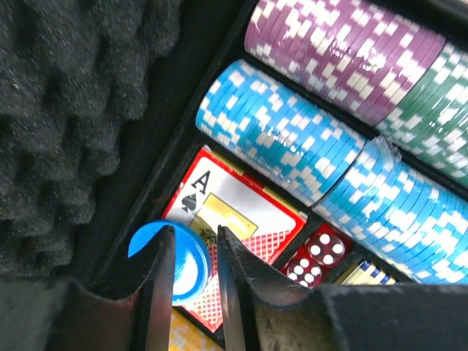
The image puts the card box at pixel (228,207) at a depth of 16.9 cm.
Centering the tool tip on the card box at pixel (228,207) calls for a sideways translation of 1.7 cm to the right.
